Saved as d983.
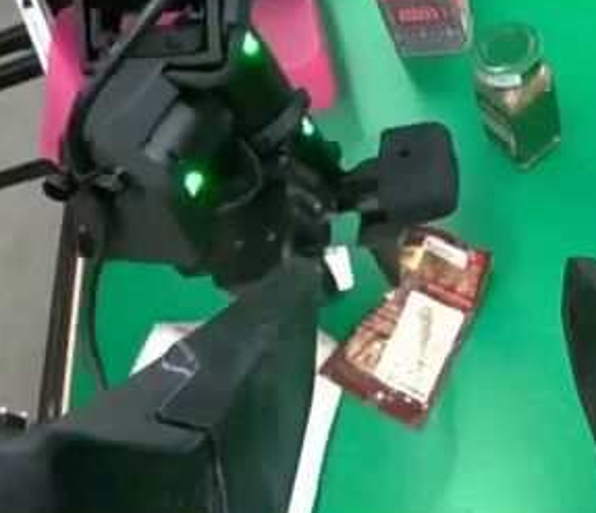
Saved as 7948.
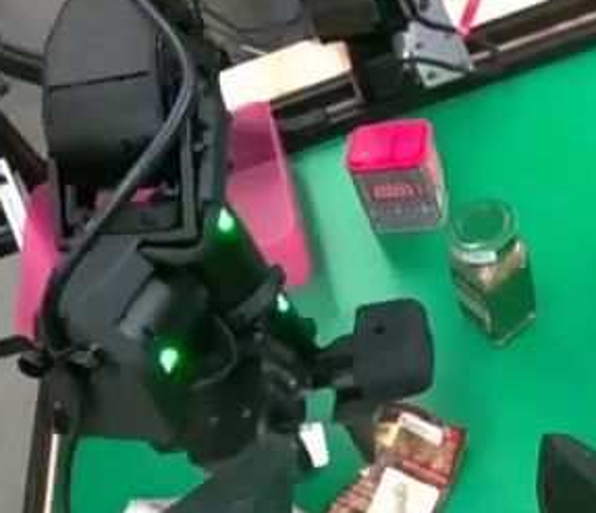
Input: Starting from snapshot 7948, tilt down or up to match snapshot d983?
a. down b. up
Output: a. down
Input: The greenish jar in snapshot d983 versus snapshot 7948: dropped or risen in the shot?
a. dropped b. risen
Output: b. risen
